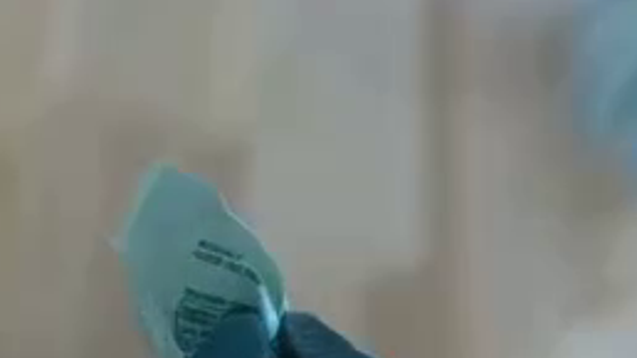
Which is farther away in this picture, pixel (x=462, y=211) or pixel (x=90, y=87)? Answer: It's pixel (x=462, y=211).
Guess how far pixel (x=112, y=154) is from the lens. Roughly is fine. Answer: That's 15 cm.
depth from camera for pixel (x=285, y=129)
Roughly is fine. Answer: Its depth is about 17 cm.
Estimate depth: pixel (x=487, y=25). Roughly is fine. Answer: Its depth is about 21 cm.
